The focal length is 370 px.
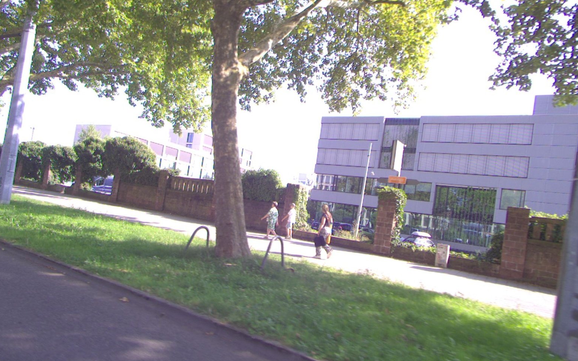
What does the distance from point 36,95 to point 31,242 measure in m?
24.2

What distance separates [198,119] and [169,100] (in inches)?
123

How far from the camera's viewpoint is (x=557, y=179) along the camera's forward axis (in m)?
40.3

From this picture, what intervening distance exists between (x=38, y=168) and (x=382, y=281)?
3453 centimetres

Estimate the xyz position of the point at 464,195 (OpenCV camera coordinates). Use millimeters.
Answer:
(21776, 1753, 45131)

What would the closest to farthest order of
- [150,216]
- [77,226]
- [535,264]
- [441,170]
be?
[77,226] < [535,264] < [150,216] < [441,170]

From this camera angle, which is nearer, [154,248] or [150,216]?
[154,248]

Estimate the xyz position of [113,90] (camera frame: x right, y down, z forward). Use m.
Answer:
(-9.94, -4.88, 21.44)

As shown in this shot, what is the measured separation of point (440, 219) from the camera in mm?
45989

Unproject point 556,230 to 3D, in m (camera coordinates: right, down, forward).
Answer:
(9.15, 1.65, 12.33)

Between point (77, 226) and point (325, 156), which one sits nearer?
point (77, 226)

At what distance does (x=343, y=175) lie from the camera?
5399 centimetres

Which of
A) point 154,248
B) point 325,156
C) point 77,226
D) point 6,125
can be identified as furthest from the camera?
point 325,156

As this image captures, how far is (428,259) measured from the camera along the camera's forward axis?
14.1 meters

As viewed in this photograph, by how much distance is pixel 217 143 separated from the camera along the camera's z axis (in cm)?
815

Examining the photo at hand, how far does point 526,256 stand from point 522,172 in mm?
35345

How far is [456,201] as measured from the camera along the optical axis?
4541 centimetres

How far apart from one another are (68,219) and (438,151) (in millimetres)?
44610

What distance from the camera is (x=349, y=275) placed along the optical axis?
28.6 ft

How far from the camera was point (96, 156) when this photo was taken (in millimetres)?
27392

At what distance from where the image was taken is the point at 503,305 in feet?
25.7

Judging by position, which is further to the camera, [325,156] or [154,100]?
[325,156]

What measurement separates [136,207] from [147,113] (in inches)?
228
